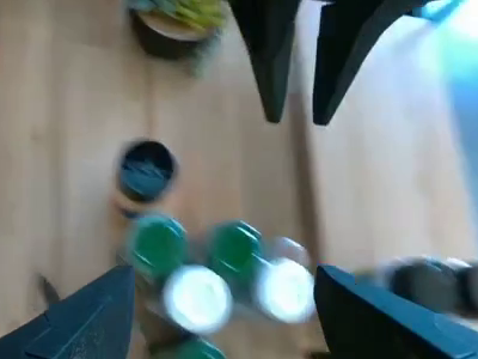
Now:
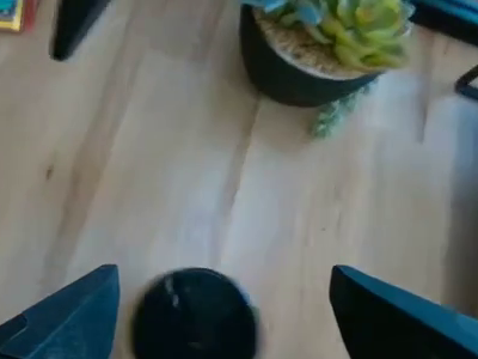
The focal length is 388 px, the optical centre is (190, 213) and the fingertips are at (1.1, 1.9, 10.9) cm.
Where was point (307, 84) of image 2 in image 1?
[178, 46]
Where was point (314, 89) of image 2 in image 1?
[183, 48]
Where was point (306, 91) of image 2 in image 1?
[179, 51]
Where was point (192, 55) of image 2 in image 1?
[103, 42]
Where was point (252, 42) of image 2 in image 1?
[139, 27]
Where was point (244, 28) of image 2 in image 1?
[132, 20]
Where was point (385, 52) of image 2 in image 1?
[213, 17]
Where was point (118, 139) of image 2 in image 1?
[70, 109]
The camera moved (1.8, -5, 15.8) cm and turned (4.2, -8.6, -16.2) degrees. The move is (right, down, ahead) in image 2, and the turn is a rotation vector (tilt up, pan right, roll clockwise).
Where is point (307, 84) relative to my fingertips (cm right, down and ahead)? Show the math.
Same point in image 1: (178, 46)
Lens distortion: small
With the camera's turn undone = (178, 46) rotated by (-4.2, 8.6, 16.2) degrees = (278, 88)
Parallax in x = 278 - 307 = -29 px
Pixels from centre = 278 - 190 = 88 px
Depth = (focal length * move right - pixels from centre * move ahead) / parallax = (388 * 1.8 - 88 * 15.8) / (-29) = (698.4 - 1390.4) / (-29) = -692 / (-29) = 23.9 cm
Right of the camera = (x - centre x) * depth / focal length = (307 - 190) * 23.9 / 388 = 7.2 cm
Down from the camera = (y - centre y) * depth / focal length = (84 - 213) * 23.9 / 388 = -7.9 cm
From the fingertips = (right, down, depth) - fingertips = (7.2, -7.9, 23.9) - (1.1, 1.9, 10.9) = (6.1, -9.8, 13.0) cm
Would the fingertips close on that exact spot? no
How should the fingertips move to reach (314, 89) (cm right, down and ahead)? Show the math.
Same point in image 1: (183, 48)
Lens distortion: small
With the camera's turn undone = (183, 48) rotated by (-4.2, 8.6, 16.2) degrees = (282, 90)
Parallax in x = 282 - 314 = -32 px
Pixels from centre = 282 - 190 = 92 px
Depth = (focal length * move right - pixels from centre * move ahead) / parallax = (388 * 1.8 - 92 * 15.8) / (-32) = (698.4 - 1453.6) / (-32) = -755.2 / (-32) = 23.6 cm
Right of the camera = (x - centre x) * depth / focal length = (314 - 190) * 23.6 / 388 = 7.5 cm
Down from the camera = (y - centre y) * depth / focal length = (89 - 213) * 23.6 / 388 = -7.5 cm
From the fingertips = (right, down, depth) - fingertips = (7.5, -7.5, 23.6) - (1.1, 1.9, 10.9) = (6.4, -9.4, 12.7) cm
Would the fingertips close on that exact spot? no
